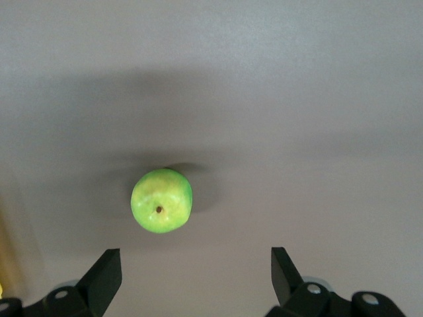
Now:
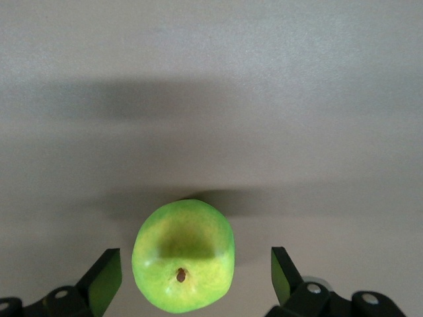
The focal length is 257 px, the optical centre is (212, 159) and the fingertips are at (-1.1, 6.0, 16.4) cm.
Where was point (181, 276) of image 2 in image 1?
[159, 209]
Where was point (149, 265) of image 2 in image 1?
[140, 205]
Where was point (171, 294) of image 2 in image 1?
[153, 220]
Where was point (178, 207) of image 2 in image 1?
[156, 172]
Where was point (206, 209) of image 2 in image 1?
[172, 173]
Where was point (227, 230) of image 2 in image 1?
[185, 184]
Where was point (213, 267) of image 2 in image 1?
[175, 203]
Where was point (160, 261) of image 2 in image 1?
[146, 202]
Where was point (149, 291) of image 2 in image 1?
[141, 219]
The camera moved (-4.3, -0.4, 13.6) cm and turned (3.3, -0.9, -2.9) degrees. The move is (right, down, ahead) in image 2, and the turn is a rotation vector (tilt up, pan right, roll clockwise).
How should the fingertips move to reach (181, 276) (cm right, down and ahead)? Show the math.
Match in image 1: (159, 209)
Lens distortion: small
With the camera's turn undone = (159, 209) rotated by (-3.3, 0.9, 2.9) degrees = (160, 222)
Parallax in y = 222 - 276 = -54 px
Pixels from centre = 222 - 159 = 63 px
Depth = (focal length × move down - pixels from centre × move ahead) / parallax = (257 × (-0.4) - 63 × 13.6) / (-54) = (-102.8 - 856.8) / (-54) = -959.6 / (-54) = 17.8 cm
Right of the camera = (x - centre x) × depth / focal length = (181 - 212) × 17.8 / 257 = -2.1 cm
Down from the camera = (y - centre y) × depth / focal length = (276 - 159) × 17.8 / 257 = 8.1 cm
Offset = (right, down, depth) - fingertips = (-2.1, 8.1, 17.8) - (-1.1, 6.0, 16.4) = (-1.0, 2.1, 1.4) cm
Between the fingers? no
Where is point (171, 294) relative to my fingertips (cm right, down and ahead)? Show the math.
Match in image 1: (153, 220)
Lens distortion: small
With the camera's turn undone = (153, 220) rotated by (-3.3, 0.9, 2.9) degrees = (153, 233)
Parallax in y = 233 - 294 = -61 px
Pixels from centre = 233 - 159 = 74 px
Depth = (focal length × move down - pixels from centre × move ahead) / parallax = (257 × (-0.4) - 74 × 13.6) / (-61) = (-102.8 - 1006.4) / (-61) = -1109.2 / (-61) = 18.2 cm
Right of the camera ≈ -3.0 cm
Down from the camera ≈ 9.7 cm
Offset = (right, down, depth) - fingertips = (-3.0, 9.7, 18.2) - (-1.1, 6.0, 16.4) = (-1.9, 3.7, 1.8) cm
Between the fingers? no
